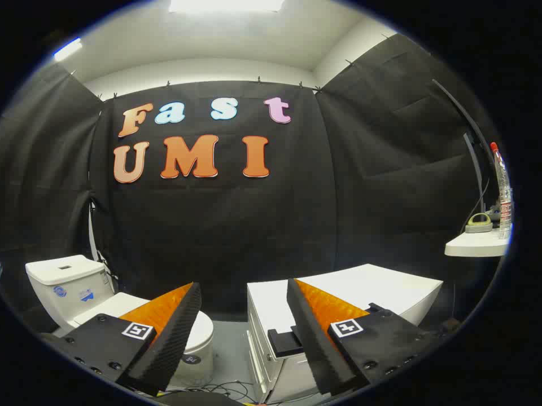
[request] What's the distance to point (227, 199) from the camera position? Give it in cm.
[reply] About 117.6 centimeters
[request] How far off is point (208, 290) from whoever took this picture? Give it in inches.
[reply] About 46.0 inches
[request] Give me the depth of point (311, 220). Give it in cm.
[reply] About 125.0 centimeters
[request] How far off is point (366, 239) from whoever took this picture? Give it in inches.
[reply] About 41.2 inches
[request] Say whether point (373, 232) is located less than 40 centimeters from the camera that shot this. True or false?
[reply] False
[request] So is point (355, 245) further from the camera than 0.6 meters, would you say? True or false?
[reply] True
